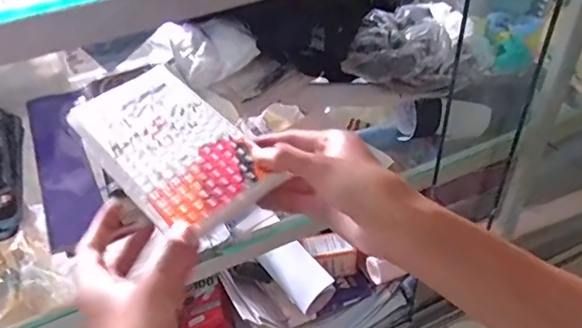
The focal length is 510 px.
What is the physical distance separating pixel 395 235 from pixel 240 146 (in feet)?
0.41

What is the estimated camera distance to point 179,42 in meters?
0.54

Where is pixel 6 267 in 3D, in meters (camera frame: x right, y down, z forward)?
(-0.304, 0.111, 0.550)

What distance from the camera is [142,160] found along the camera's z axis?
0.36 meters

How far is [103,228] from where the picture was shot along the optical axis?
0.33 m

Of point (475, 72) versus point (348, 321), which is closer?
point (475, 72)

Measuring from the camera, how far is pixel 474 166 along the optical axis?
48.3cm

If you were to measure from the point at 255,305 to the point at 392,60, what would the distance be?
0.31m

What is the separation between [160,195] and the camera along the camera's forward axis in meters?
0.34

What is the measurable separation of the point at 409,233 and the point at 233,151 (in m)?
0.13

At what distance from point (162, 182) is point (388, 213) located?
0.498 ft

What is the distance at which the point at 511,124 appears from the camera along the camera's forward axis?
642mm

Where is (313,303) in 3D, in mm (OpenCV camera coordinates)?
(25, 158, 574)

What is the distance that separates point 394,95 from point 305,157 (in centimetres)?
23.0

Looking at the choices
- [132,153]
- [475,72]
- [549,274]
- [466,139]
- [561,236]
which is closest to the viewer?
[549,274]

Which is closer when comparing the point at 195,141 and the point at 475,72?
the point at 195,141

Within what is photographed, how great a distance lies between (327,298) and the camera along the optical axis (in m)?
0.57

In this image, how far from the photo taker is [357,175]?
0.31m

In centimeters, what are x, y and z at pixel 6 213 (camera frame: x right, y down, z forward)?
(-23.8, 4.2, 43.0)

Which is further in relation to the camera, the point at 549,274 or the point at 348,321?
the point at 348,321

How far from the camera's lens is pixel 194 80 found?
0.52 metres

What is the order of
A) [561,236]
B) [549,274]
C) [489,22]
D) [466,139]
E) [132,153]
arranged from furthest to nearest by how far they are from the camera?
[561,236] > [466,139] > [489,22] > [132,153] > [549,274]

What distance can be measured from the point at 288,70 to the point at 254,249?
0.634 ft
